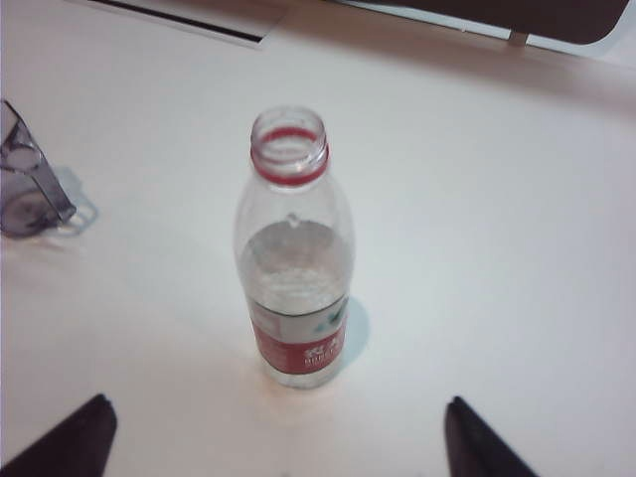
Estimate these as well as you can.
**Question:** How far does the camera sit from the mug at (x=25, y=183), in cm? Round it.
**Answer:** 37 centimetres

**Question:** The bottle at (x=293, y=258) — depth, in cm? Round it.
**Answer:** 22 centimetres

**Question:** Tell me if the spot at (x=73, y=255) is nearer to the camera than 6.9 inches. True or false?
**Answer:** False

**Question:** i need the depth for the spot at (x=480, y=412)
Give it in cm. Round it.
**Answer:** 33 centimetres

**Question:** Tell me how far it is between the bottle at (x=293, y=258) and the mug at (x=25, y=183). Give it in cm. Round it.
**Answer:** 28 centimetres

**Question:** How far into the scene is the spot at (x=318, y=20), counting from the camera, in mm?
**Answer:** 647 millimetres

